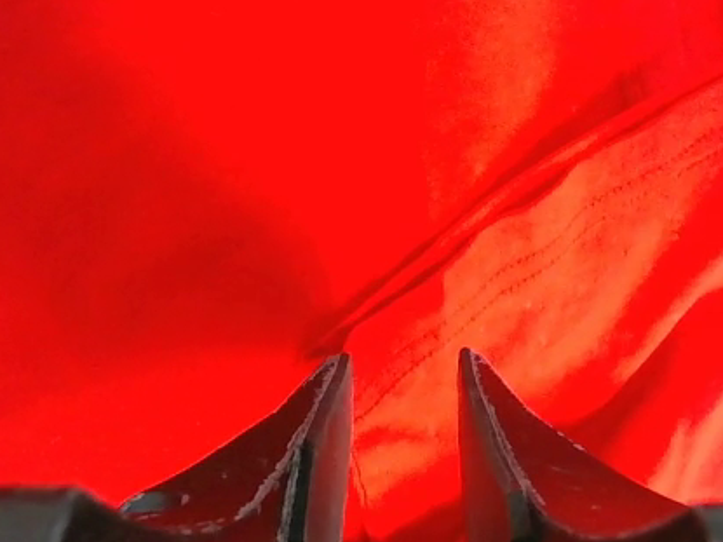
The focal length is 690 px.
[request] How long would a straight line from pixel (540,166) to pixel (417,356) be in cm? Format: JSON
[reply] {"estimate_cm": 5.6}
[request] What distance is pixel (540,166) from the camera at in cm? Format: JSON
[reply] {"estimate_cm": 16.8}
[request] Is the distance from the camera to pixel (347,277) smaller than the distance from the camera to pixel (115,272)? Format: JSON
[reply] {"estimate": false}
